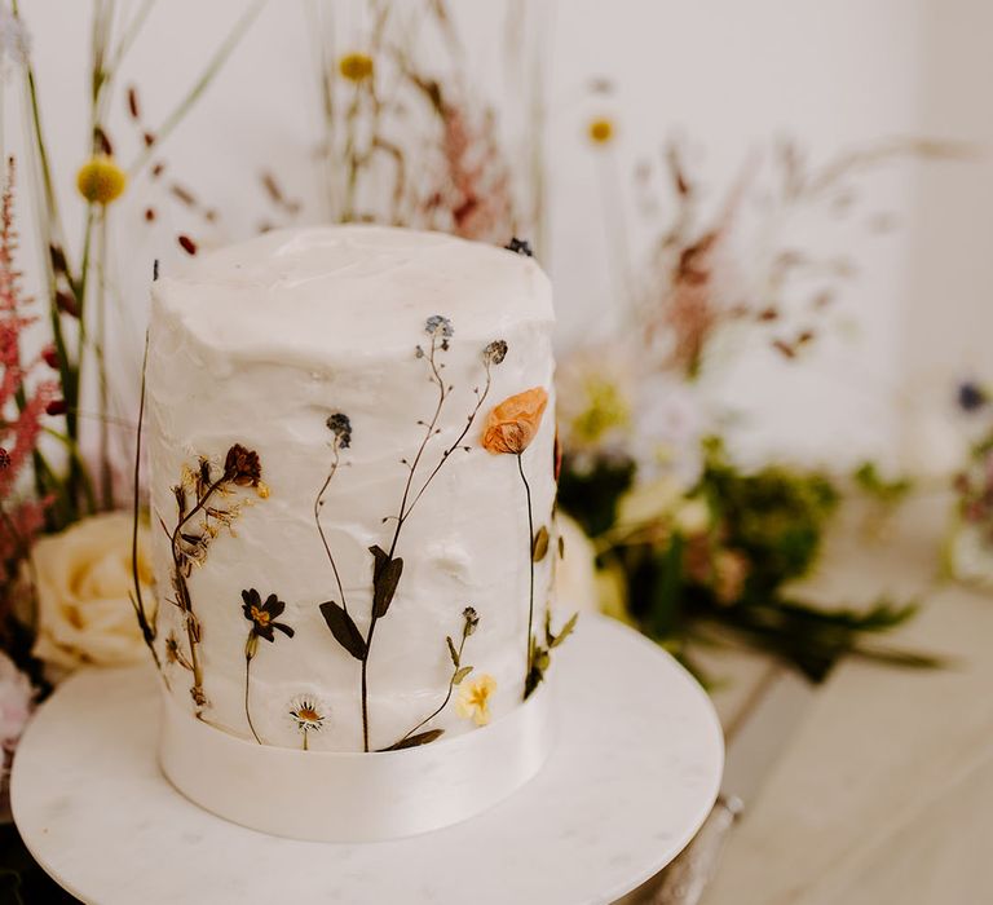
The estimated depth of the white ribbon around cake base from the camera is 57.0 centimeters.
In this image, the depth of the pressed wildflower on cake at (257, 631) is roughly 55.9 centimeters.
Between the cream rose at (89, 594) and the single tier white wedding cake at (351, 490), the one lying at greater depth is the cream rose.
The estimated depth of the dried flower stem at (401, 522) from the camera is 54.7 centimeters.
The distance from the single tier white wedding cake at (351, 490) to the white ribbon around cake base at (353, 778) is 10.9 centimeters.
